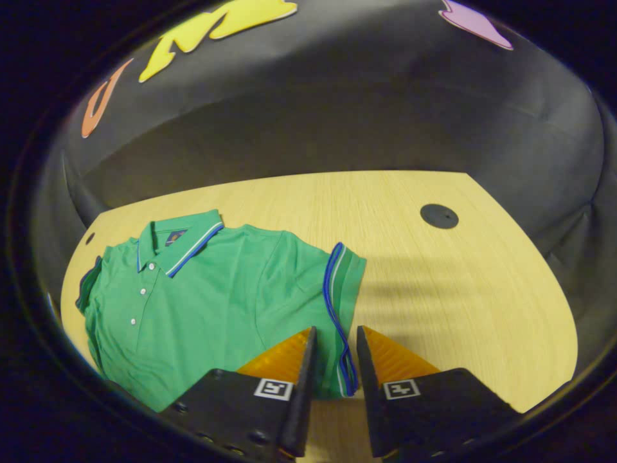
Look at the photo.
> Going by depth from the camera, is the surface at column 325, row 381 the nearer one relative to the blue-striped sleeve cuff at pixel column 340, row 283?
yep
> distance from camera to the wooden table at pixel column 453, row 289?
14.6 cm
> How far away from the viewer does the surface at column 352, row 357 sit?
12.7 cm
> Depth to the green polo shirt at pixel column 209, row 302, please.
18.0 cm
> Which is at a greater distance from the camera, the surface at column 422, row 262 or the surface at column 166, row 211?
the surface at column 166, row 211
